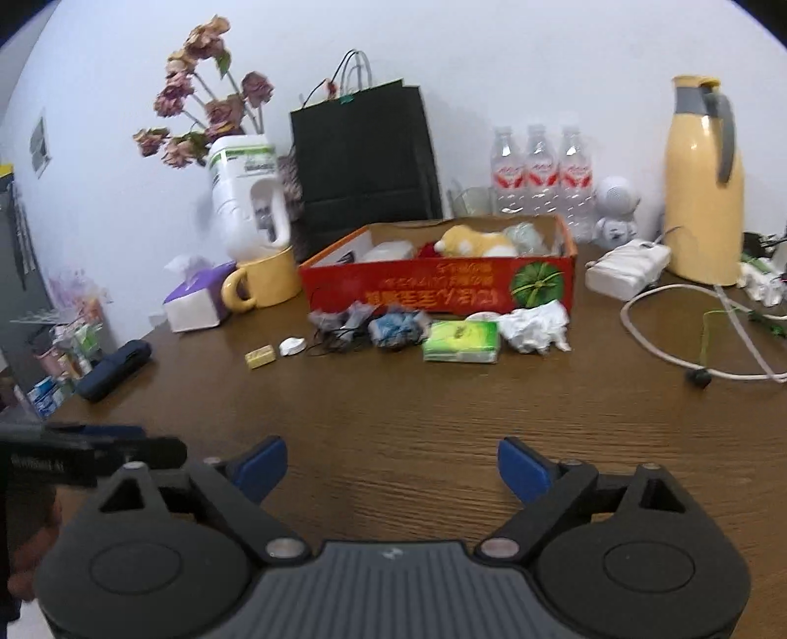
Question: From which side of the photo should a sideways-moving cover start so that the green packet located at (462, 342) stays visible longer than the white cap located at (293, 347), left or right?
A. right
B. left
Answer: B.

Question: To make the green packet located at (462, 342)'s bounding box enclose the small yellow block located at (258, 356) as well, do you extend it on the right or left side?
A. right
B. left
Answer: B.

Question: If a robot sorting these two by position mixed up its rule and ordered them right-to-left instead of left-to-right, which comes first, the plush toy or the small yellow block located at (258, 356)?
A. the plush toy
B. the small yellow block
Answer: A.

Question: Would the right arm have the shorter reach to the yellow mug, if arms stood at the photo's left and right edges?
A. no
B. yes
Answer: A.

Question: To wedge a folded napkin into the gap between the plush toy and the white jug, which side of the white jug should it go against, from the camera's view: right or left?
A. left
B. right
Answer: B.

